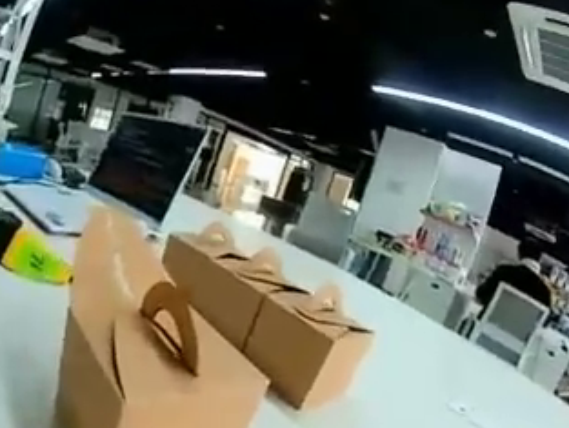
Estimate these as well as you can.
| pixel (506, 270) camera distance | 240 cm |
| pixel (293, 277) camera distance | 91 cm |
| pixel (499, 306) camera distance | 234 cm |
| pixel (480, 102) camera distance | 370 cm |
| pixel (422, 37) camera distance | 308 cm |
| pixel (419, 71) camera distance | 374 cm |
